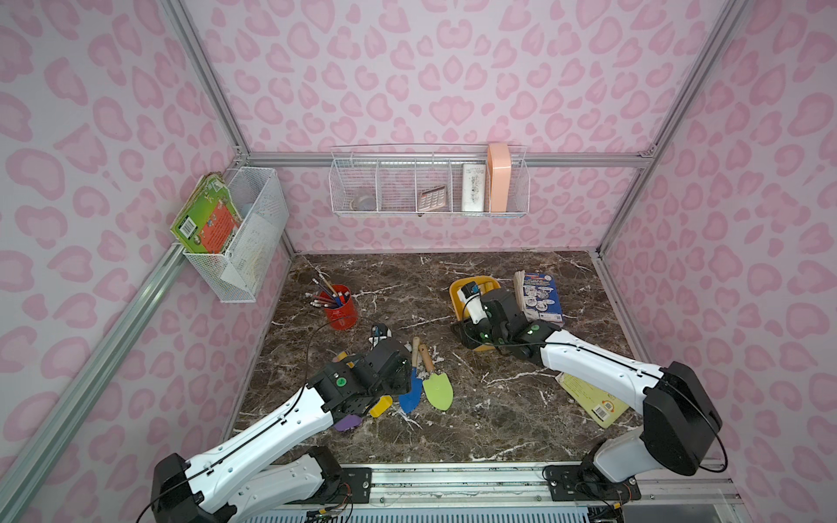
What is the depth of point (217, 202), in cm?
76.2
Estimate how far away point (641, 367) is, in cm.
48.3
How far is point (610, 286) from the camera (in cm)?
115.4
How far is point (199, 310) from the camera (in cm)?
80.0
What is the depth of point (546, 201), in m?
1.113
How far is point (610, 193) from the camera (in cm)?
109.1
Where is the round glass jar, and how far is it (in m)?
(361, 202), 0.948 m
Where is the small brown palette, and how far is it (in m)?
(430, 199), 0.965 m
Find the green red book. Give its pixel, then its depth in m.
(209, 220), 0.735 m
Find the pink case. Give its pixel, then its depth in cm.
(500, 154), 83.7 cm
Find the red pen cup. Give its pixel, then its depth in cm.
(342, 317), 106.8 cm
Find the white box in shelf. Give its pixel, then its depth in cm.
(473, 175), 93.2 cm
